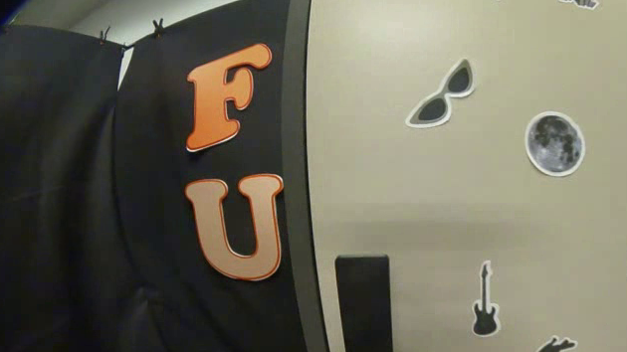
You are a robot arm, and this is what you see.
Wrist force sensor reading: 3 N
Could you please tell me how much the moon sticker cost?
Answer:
Sorry, the photo can't show that.
Do you think the spot at (157, 94) or the spot at (493, 103) is closer to the camera?
Answer:
spot at (493, 103)
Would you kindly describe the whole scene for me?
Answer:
On the left, black fabric hangs with an orange letter F and a paler letter U on it. On the right is a pale beige surface with stickers, including sunglasses, a moon and a guitar. A dark rectangular shape is visible near the bottom, in front of or on the beige surface.
The point at (507, 207) is how far from the camera in centimeters? A rough figure will do.
Answer:
17
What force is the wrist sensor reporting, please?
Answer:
It's reporting 3 N.
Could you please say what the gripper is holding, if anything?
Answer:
I can't see the gripper holding anything in this photo.
